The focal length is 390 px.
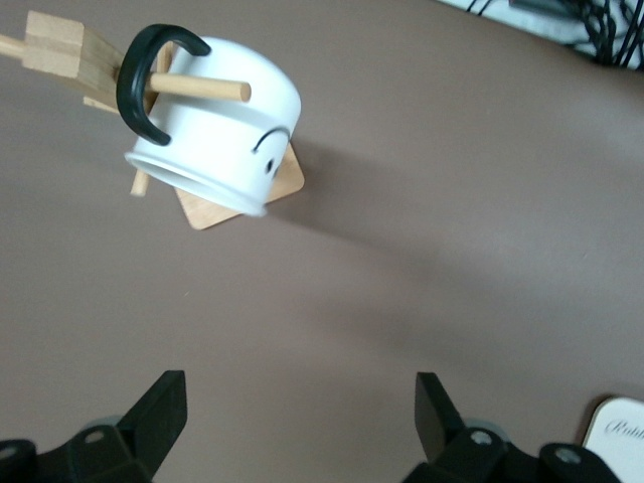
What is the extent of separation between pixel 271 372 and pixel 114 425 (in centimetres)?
44.1

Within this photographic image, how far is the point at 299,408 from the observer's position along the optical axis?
0.545m

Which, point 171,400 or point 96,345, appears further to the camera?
point 96,345

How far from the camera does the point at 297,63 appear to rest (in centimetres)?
50.0

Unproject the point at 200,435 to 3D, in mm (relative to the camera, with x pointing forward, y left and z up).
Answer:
(547, 176, -268)

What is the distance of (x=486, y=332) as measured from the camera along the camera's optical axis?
538 millimetres

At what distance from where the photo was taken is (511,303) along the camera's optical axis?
21.02 inches

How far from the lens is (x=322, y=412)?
546mm

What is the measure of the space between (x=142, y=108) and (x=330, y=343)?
0.411 m

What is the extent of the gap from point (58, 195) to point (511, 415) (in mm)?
692

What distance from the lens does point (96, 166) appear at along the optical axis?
1.676 feet

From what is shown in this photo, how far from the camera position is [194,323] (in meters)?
0.532

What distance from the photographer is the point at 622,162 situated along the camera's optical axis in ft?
1.694

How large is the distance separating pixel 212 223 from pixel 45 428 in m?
0.378

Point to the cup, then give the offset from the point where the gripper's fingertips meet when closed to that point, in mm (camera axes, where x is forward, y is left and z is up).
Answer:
(218, 128), offset (53, 49, 128)

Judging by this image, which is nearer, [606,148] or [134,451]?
[134,451]

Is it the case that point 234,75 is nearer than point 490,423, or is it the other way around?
point 234,75

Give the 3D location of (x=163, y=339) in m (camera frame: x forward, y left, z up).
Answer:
(0.534, 0.222, -0.129)
